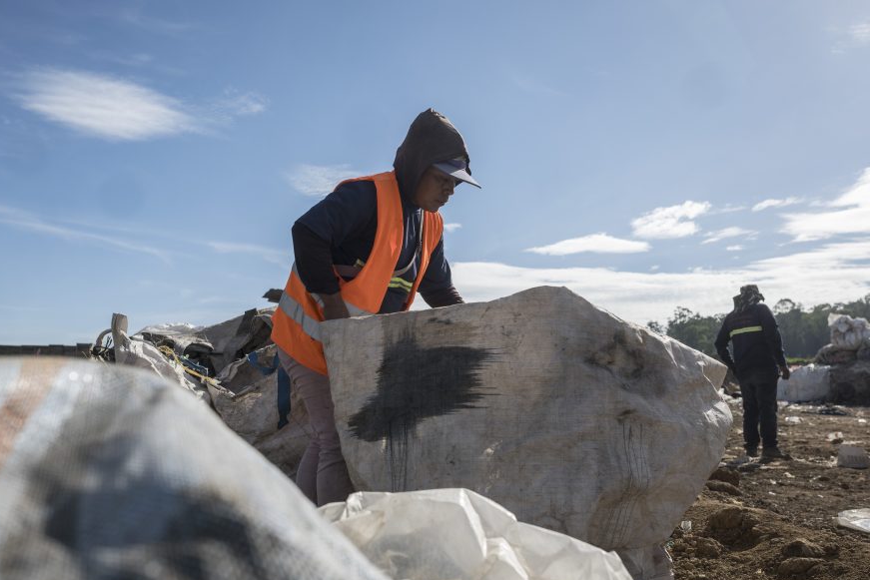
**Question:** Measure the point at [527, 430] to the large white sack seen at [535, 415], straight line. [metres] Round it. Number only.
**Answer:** 0.06

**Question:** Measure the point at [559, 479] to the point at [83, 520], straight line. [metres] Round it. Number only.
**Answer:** 1.96

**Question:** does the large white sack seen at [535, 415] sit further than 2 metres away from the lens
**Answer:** Yes.

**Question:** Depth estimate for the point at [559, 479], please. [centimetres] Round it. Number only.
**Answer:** 341

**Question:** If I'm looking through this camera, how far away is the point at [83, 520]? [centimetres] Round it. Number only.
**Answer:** 181

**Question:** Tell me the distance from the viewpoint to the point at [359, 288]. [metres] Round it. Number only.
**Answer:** 3.81

